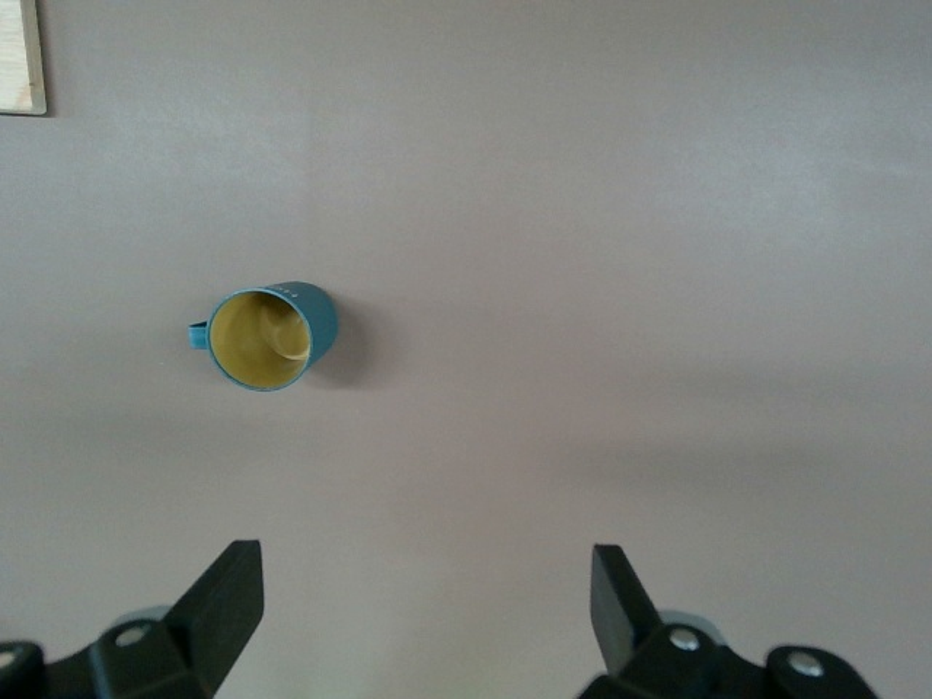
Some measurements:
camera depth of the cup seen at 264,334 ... 0.52 metres.
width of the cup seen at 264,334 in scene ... 0.11 metres.
